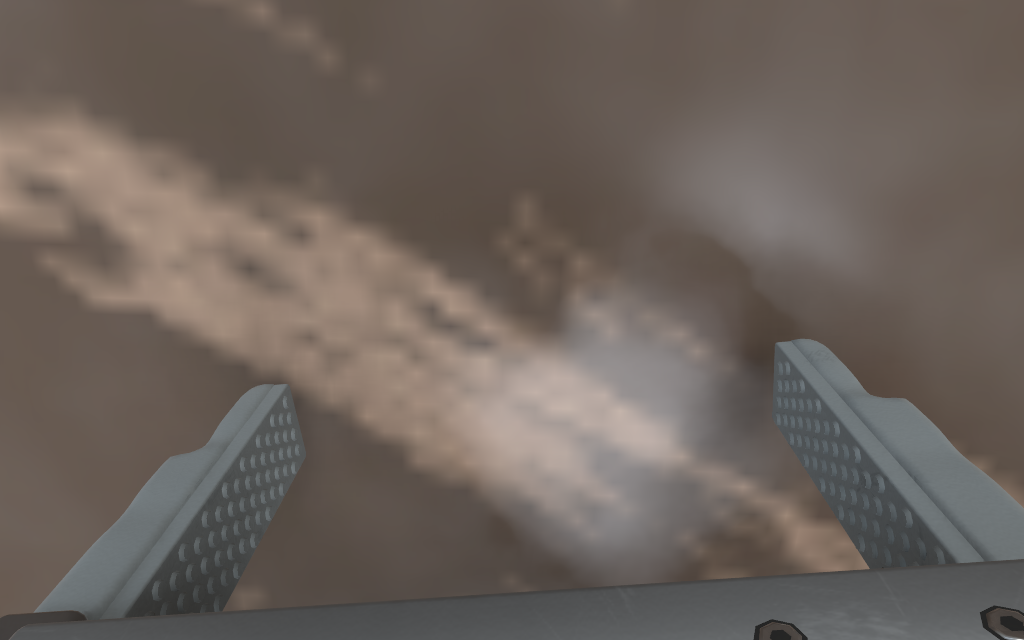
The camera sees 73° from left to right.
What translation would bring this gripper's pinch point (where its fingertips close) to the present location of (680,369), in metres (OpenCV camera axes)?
(0.038, -0.006, 0.012)

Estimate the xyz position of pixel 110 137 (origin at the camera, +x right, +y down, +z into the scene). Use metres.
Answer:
(-0.090, -0.041, 0.156)

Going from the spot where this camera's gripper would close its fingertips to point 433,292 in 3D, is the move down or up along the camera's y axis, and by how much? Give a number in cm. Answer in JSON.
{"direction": "up", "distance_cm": 2.5}

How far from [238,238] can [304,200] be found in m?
0.019

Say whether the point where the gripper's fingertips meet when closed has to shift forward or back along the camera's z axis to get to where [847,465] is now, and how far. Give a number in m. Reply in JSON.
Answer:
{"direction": "back", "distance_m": 0.041}

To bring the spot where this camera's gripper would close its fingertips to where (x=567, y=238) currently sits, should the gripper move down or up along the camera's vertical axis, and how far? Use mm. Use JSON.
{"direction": "up", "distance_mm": 38}

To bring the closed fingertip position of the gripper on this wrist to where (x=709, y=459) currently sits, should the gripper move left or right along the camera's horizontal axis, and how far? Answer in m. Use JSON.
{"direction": "right", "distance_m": 0.048}

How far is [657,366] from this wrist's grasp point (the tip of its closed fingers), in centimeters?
3.5

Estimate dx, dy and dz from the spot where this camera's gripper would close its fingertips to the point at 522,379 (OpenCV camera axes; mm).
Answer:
(-2, -4, 14)

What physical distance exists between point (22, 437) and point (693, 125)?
18.8 centimetres

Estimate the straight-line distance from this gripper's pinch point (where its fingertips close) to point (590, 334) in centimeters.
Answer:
2.3

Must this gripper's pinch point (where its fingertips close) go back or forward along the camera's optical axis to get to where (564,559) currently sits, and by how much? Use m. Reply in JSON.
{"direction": "forward", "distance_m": 0.035}

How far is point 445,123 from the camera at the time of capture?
15.4 centimetres

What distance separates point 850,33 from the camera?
0.146 metres

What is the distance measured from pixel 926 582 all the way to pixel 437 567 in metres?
0.151

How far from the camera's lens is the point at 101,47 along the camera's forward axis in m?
0.149

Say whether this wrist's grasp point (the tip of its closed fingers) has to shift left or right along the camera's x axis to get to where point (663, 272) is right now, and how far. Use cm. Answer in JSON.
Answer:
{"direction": "right", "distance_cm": 3.2}

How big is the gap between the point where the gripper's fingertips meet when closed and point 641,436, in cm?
3.7

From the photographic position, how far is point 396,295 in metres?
0.169

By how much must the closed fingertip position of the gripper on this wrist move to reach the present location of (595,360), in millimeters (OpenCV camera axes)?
(16, -9, 12)
